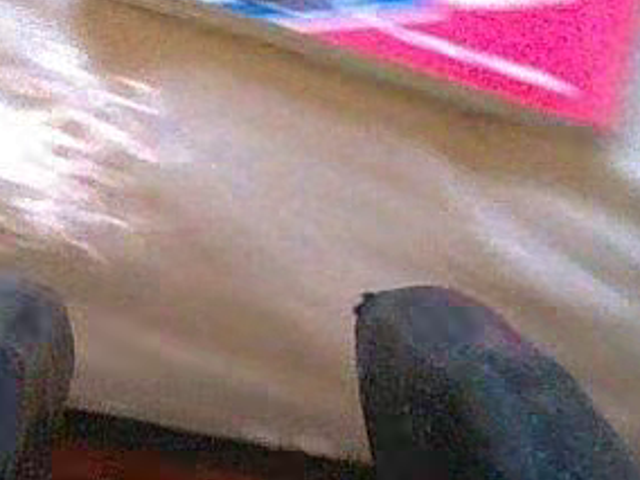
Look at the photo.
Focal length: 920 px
Camera-to-spot at [614, 136] range?
222 mm

Where along the depth axis is the spot at [237, 384], counting from the camera?
232 mm

Give the depth of the spot at [46, 32] relative to the camera.
201 mm

Camera distance of the spot at [605, 167]?
222 mm

what is distance between the spot at [237, 384] and the spot at [208, 138]
65 mm

